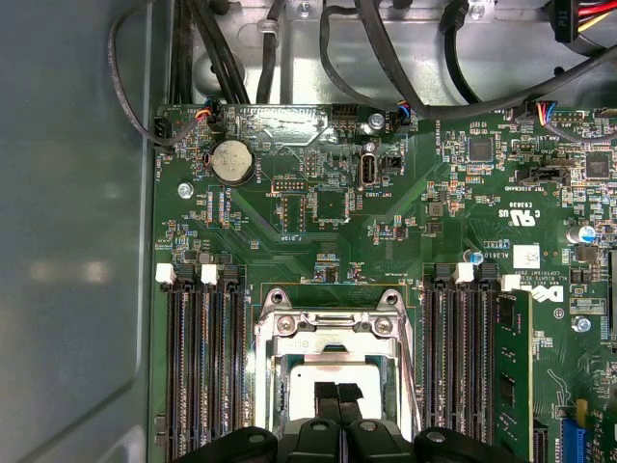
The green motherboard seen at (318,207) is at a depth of 19 centimeters.
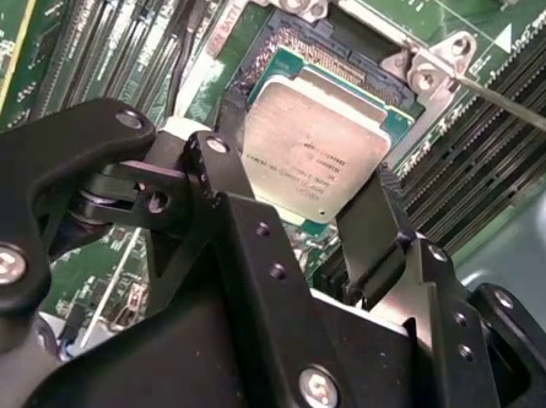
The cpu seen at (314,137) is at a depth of 14 centimeters.
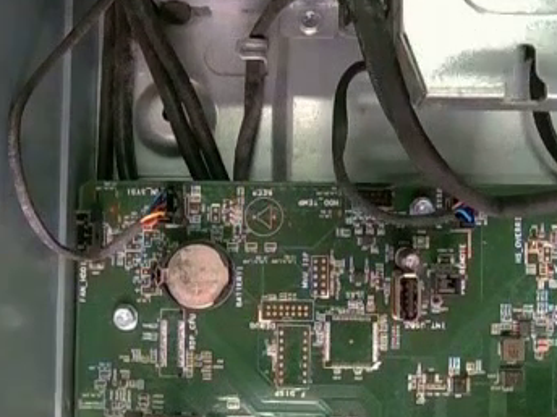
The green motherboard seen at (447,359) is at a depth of 20 centimeters.
